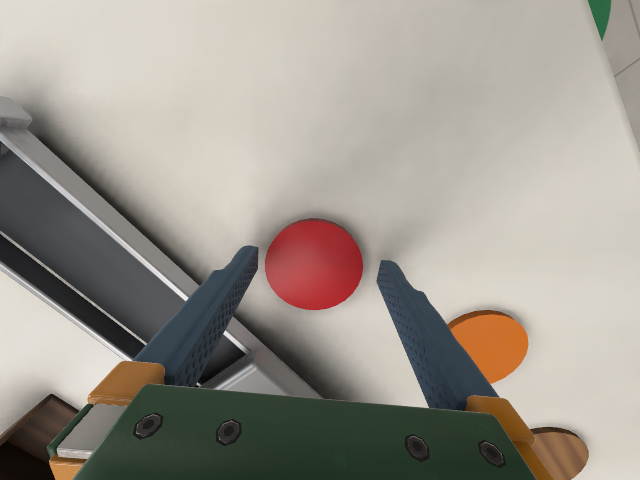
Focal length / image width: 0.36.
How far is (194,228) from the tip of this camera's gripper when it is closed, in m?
0.091

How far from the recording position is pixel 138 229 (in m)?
0.175

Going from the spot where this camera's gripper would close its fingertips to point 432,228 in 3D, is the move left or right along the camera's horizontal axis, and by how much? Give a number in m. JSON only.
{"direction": "right", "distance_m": 0.080}

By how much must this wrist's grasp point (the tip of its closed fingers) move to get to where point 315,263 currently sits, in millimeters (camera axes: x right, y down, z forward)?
(-2, 0, 5)

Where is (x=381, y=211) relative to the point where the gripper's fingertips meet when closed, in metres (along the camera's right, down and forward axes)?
(0.043, -0.036, 0.004)

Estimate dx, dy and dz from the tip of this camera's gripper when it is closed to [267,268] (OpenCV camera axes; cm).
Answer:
(-3.6, 0.4, 0.9)

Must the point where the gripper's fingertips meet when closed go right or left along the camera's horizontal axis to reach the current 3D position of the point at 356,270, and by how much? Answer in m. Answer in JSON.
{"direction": "right", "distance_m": 0.027}

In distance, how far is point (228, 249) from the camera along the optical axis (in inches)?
7.10

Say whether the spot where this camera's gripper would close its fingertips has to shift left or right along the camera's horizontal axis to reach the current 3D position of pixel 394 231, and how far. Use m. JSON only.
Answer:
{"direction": "right", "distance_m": 0.053}

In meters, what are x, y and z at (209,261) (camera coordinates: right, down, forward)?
(-0.081, 0.016, 0.184)

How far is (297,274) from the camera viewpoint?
0.574 ft

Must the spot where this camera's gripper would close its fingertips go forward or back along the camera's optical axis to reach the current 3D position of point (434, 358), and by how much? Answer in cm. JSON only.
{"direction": "back", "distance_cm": 8.0}

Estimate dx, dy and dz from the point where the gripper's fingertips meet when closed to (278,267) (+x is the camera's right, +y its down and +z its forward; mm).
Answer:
(-28, 3, 7)

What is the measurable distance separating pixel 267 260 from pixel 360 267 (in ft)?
0.215

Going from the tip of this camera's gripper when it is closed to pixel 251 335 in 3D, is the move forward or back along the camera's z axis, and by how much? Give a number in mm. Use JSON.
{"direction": "forward", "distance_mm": 25}

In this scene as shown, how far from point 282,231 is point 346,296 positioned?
0.221ft

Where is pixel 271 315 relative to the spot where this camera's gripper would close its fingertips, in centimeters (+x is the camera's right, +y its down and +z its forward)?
(-3.8, 4.4, 3.2)

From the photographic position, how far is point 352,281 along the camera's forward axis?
7.05 inches

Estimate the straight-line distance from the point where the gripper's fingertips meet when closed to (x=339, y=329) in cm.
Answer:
7.0

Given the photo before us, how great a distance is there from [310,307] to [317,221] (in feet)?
0.220
